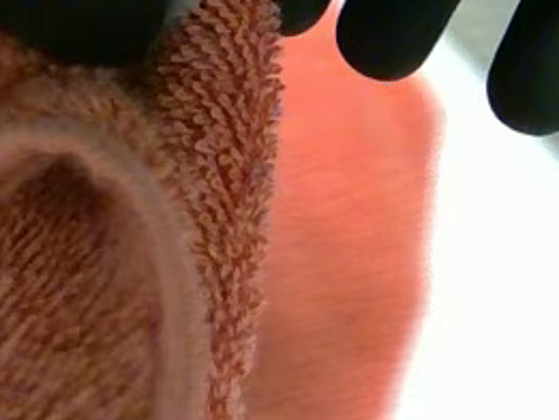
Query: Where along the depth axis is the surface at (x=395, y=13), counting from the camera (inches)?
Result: Maybe 5.1in.
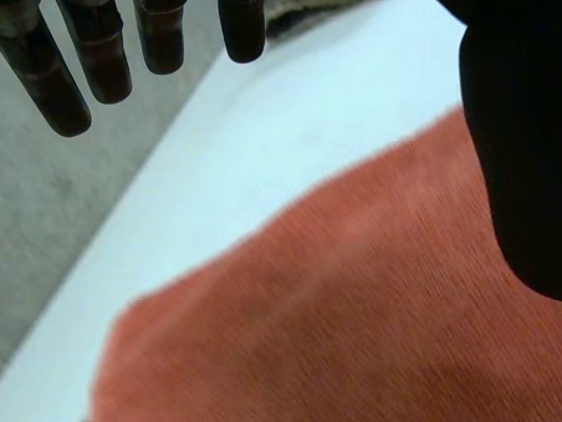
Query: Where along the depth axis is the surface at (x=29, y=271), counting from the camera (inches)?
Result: Maybe 21.1in.
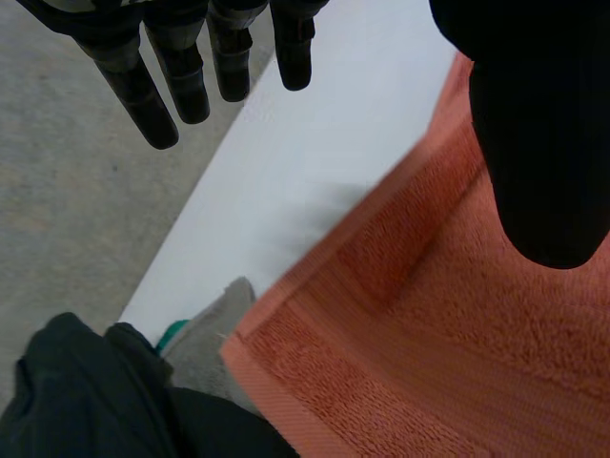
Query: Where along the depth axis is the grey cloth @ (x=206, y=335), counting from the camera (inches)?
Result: Maybe 10.2in.
